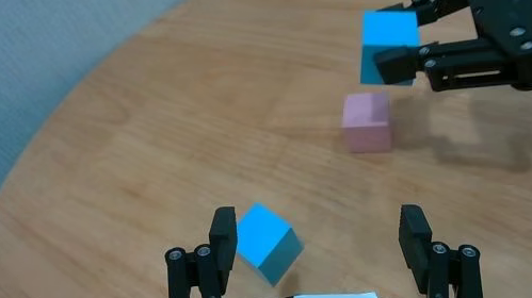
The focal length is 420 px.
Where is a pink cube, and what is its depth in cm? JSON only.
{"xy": [366, 121], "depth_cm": 27.7}
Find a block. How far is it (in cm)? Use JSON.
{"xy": [269, 246], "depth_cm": 23.5}
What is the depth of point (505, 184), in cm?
25.4
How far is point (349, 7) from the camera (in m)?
0.42
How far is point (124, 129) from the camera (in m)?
0.39
